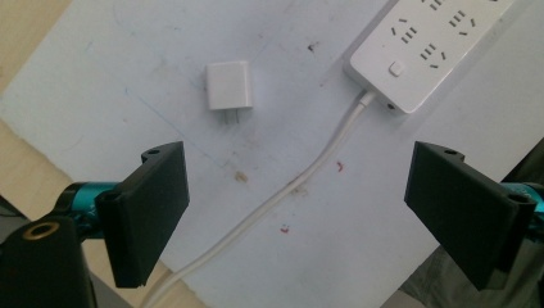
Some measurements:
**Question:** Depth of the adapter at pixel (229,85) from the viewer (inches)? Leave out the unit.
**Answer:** 11.5

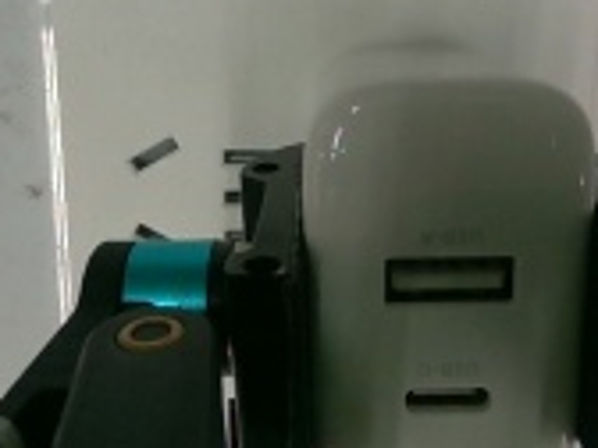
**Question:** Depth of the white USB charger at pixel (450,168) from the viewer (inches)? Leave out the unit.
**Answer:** 3.4

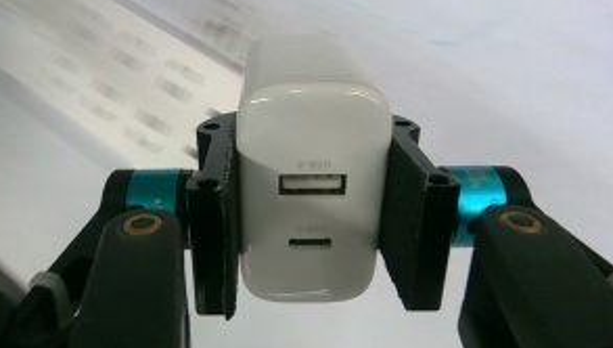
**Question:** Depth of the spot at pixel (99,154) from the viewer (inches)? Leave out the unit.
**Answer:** 12.8

